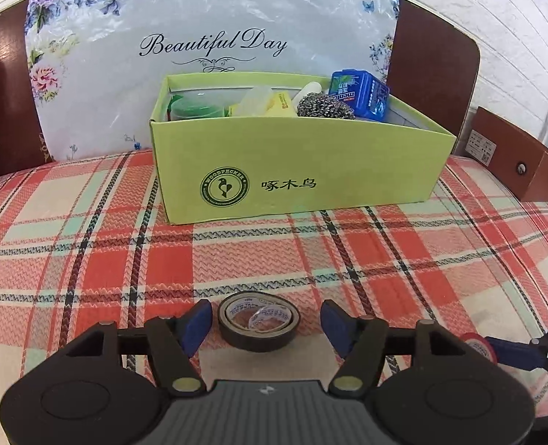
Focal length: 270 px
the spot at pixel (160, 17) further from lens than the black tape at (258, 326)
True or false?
true

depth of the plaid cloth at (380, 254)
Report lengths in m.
0.211

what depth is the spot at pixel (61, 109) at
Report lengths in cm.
24.7

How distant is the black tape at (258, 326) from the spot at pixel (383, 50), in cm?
37.6

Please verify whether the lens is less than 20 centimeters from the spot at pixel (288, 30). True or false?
false

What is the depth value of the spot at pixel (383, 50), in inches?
12.0

